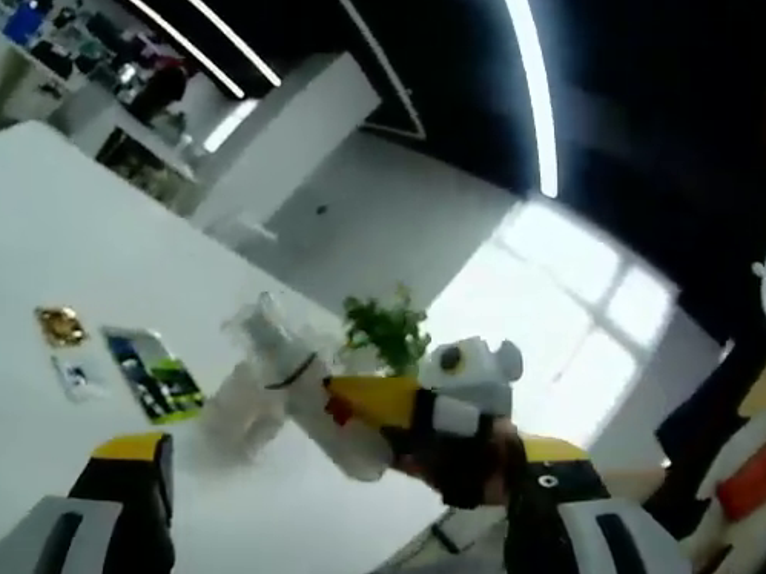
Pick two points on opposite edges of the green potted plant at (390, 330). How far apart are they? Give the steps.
Actual size: about 27.0 cm
Edge pixels: (347, 332), (419, 330)
Size in the image = sqrt((419 - 347)^2 + (332 - 330)^2) = 72 px
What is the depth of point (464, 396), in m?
0.229
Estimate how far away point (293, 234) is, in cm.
380.0
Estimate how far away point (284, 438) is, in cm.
49.5
